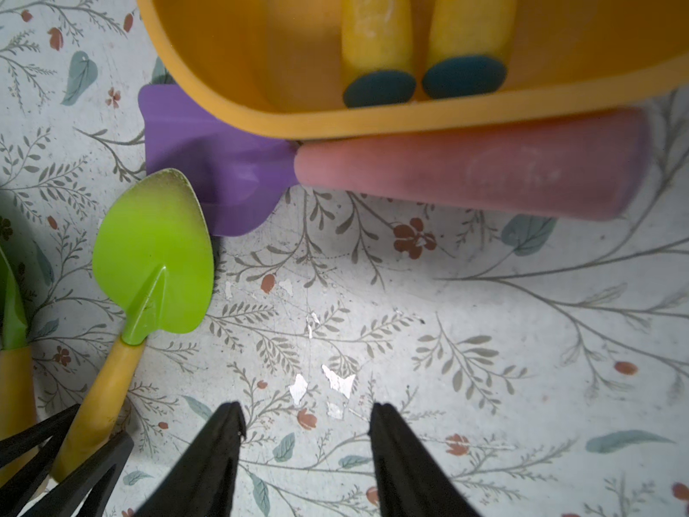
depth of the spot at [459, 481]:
16.8 centimeters
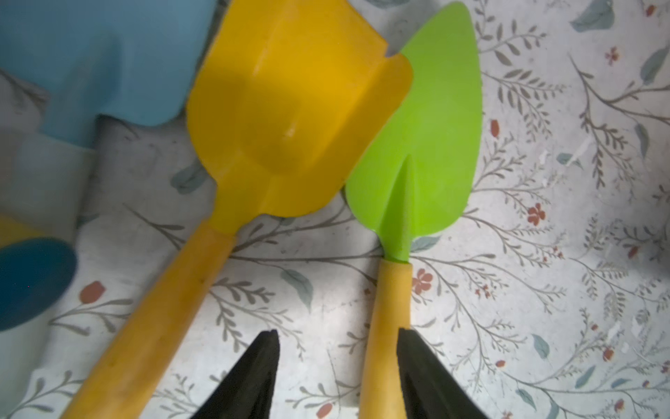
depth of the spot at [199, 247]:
9.6 centimeters
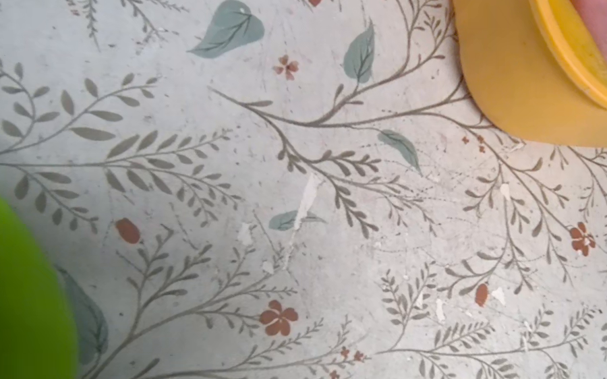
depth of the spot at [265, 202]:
18.8 centimeters
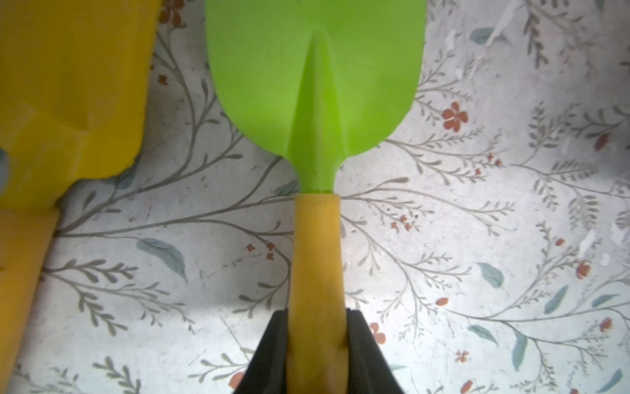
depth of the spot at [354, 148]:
8.9 centimeters
